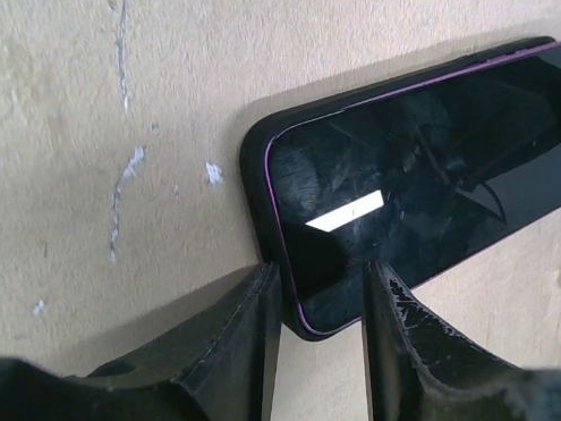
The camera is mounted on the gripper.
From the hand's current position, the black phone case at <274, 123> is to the left.
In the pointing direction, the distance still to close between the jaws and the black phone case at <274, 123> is 1.0 in.
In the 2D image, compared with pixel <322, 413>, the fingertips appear higher.
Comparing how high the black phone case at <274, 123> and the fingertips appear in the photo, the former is higher.
